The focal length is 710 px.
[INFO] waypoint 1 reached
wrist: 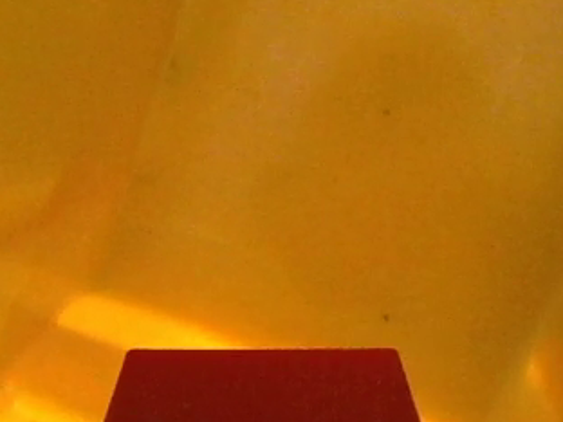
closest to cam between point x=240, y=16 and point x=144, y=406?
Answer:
Point x=144, y=406.
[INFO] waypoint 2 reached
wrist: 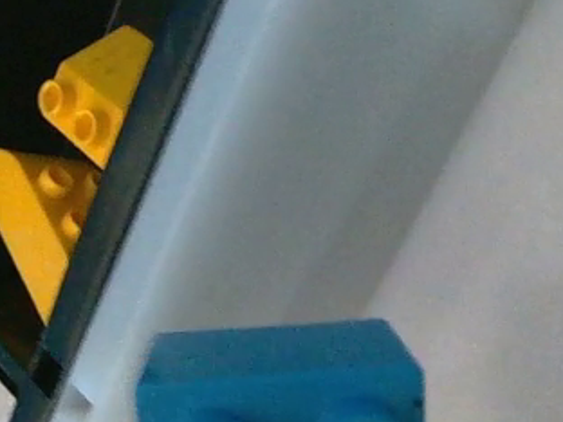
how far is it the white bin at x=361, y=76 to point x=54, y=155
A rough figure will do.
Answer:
About 13 centimetres.
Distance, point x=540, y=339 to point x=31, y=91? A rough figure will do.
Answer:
About 16 centimetres.
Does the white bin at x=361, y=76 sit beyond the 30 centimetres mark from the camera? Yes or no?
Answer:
No.
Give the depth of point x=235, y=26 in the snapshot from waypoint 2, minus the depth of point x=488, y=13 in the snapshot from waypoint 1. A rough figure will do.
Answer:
-4 centimetres.
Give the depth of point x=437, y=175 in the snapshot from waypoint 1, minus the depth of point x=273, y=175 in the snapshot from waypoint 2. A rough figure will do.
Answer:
3 centimetres.
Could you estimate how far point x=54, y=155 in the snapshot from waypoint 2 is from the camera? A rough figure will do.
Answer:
About 23 centimetres.
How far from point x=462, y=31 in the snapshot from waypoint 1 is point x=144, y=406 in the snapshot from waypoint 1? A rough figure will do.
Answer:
About 10 centimetres.
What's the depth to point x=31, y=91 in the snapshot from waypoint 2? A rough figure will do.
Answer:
About 22 centimetres.
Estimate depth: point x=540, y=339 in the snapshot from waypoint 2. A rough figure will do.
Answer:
About 15 centimetres.
